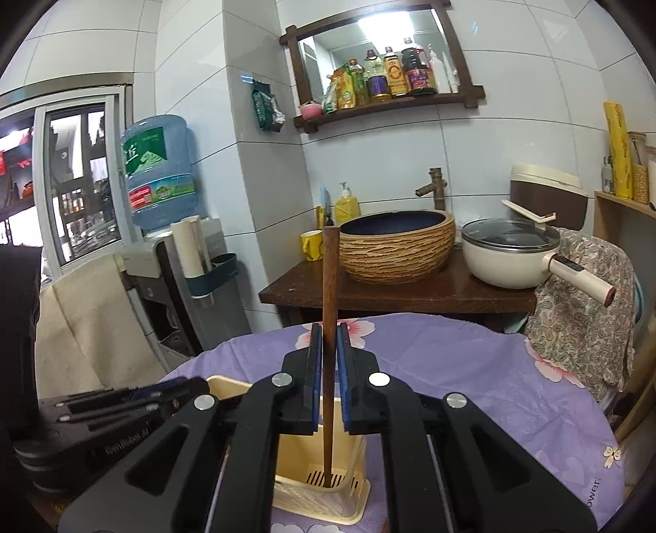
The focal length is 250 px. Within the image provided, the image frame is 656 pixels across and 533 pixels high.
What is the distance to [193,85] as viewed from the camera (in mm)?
675

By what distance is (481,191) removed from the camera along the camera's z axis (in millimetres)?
803

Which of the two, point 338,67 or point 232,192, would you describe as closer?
point 232,192

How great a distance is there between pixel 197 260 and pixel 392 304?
1.794 feet

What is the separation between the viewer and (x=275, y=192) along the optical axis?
883 millimetres

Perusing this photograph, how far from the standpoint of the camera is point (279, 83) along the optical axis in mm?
862

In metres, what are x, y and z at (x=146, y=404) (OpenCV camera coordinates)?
(-0.089, 0.069, 0.086)

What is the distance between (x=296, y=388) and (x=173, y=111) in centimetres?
115.7

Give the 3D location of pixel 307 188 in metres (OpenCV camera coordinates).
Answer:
(-0.088, -0.334, 1.076)

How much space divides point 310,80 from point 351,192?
561 mm

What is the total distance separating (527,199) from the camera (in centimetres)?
56.5

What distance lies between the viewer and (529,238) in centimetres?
43.6

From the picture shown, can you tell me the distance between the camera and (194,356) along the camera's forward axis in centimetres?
74.2

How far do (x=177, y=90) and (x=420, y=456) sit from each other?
3.952 feet

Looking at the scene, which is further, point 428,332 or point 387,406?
point 428,332

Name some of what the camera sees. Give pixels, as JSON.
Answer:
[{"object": "cream utensil holder", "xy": [353, 484]}]

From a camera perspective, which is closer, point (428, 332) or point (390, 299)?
point (428, 332)

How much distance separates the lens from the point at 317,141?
1004 mm
